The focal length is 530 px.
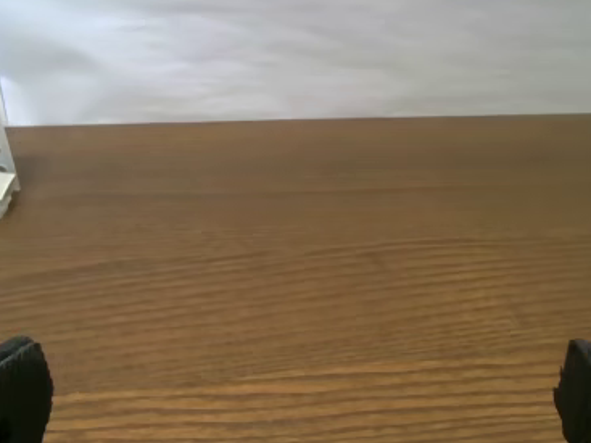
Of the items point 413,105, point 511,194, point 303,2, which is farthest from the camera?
point 413,105

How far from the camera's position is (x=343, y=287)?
38.0 centimetres

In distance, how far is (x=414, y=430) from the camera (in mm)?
283

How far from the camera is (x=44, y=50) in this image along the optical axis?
54.8 centimetres

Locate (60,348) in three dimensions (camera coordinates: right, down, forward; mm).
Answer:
(-143, 77, 323)

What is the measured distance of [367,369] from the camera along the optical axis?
0.32 m

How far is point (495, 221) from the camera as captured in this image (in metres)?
0.46

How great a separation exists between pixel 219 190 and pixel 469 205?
0.23m

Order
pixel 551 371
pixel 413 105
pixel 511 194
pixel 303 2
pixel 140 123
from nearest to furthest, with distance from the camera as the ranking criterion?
pixel 551 371 → pixel 511 194 → pixel 303 2 → pixel 140 123 → pixel 413 105

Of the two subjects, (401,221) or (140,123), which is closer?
(401,221)

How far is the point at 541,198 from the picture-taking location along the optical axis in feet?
1.62

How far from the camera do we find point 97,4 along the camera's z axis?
53.1 cm

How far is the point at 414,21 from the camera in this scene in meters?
0.59

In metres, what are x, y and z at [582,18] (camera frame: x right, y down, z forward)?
(0.342, -0.242, 0.612)

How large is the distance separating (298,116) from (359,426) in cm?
42.0

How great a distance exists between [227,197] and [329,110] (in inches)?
8.59

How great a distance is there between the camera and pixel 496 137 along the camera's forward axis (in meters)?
0.61

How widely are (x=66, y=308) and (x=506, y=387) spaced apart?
282 millimetres

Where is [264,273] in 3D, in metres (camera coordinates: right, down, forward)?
(-0.022, 0.038, 0.391)

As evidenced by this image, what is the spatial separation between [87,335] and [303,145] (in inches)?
12.37

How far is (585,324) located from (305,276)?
0.20m

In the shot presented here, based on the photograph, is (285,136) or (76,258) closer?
(76,258)
